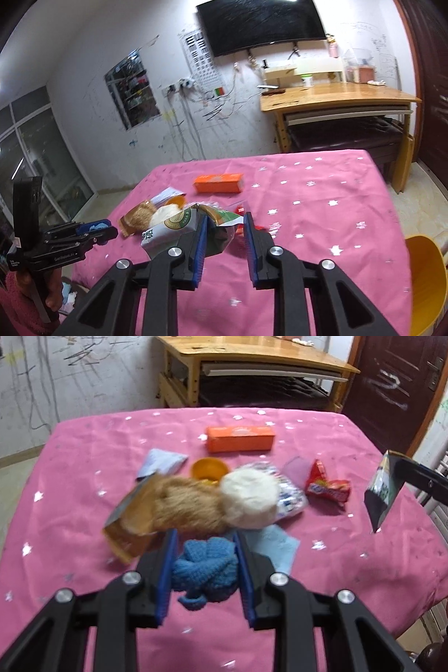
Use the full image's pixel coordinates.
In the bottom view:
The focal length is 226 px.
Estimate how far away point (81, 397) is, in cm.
125.6
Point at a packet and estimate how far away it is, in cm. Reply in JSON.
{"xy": [381, 491], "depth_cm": 12.1}
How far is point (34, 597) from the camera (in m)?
0.136
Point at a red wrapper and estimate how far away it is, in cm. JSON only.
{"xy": [326, 483], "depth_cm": 22.6}
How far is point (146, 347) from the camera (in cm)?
120.7
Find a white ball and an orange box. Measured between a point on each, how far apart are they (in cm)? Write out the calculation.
White ball: pixel (249, 497), depth ≈ 17.5 cm
Orange box: pixel (240, 438), depth ≈ 28.2 cm
Gap across the image ≈ 6.9 cm
Depth gap = 28.2 - 17.5 = 10.7 cm
Distance = sqrt(gap across the image^2 + depth gap^2) = sqrt(6.9^2 + 10.7^2) = 12.7 cm
